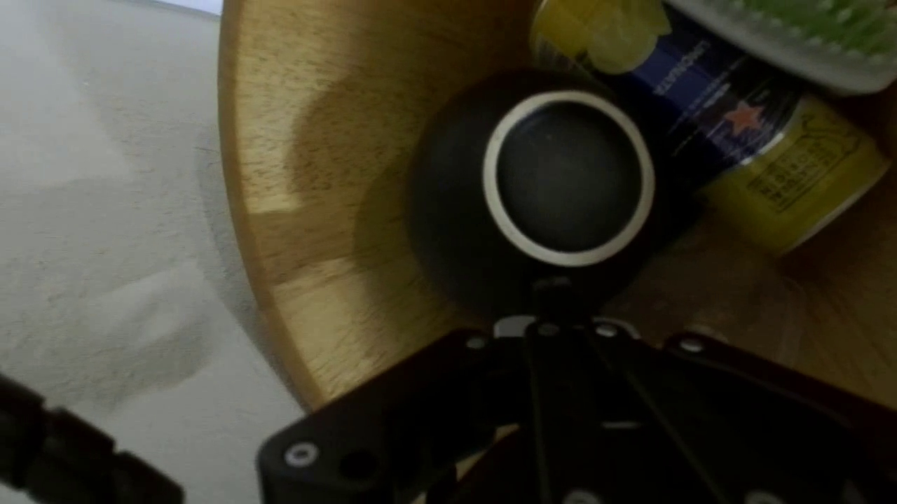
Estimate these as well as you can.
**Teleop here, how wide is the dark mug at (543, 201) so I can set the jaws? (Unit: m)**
~0.090 meters

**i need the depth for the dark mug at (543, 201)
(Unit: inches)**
~6.7 inches

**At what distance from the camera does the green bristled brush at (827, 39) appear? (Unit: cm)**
~17.1 centimeters

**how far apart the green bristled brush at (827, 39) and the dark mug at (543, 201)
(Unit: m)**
~0.109 meters

